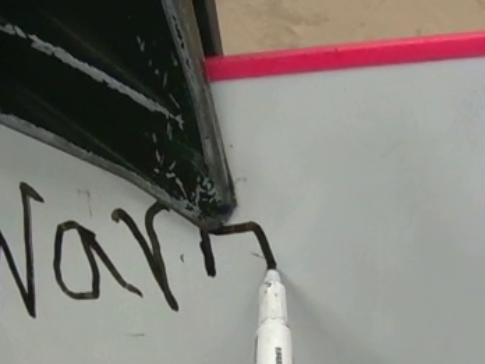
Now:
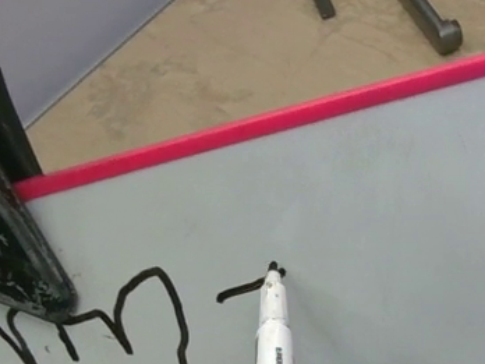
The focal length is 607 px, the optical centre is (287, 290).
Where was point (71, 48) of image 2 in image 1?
out of view
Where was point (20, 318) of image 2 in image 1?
[161, 217]
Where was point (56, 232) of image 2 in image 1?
[232, 124]
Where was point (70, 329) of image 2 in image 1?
[215, 240]
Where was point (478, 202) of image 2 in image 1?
out of view
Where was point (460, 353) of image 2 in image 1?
out of view
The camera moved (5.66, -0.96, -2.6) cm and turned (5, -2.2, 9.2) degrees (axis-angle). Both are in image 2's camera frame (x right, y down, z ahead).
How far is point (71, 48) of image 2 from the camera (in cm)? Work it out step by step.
Match in image 1: out of view, so can't triangulate
Depth ≈ 71.4 cm
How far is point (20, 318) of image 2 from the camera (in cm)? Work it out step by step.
Match in image 1: (161, 217)
Lens distortion: small
With the camera's turn undone = (161, 217) rotated by (-5, 2.2, -9.2) degrees = (180, 289)
Shift in x = 180 − 20 = 160 px
Pixels from centre = 180 − 287 = -107 px
Depth = (focal length × move right − pixels from centre × move ahead) / shift = (607 × 5.66 − (-107) × (-2.6)) / 160 = (3435.62 − 278.2) / 160 = 3157.42 / 160 = 19.7 cm
